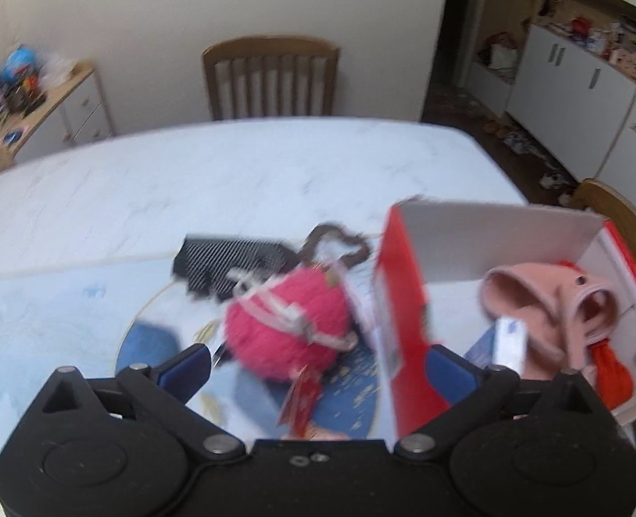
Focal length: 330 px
Input: Find any table and give the pixel. If it isn't there, say "NOT_FOUND".
Output: x=239, y=180
Input: Depth-wise, which is further back, the spot at x=456, y=23 or the fuzzy pink toy? If it isn't there, say "NOT_FOUND".
Output: Between the spot at x=456, y=23 and the fuzzy pink toy, the more distant from the lens is the spot at x=456, y=23.
Input: What's the distance to the spot at x=495, y=61 from the camera position (cm)?
Output: From where the picture was taken, the spot at x=495, y=61 is about 219.3 cm away.
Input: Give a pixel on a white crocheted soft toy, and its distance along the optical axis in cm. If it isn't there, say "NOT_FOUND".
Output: NOT_FOUND
Input: Work out how far the spot at x=159, y=164 is from the camera's viewpoint. (Unit: cm)
Output: Measured from the camera, the spot at x=159, y=164 is 47.6 cm away.
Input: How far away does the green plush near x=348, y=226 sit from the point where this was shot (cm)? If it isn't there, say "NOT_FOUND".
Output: NOT_FOUND
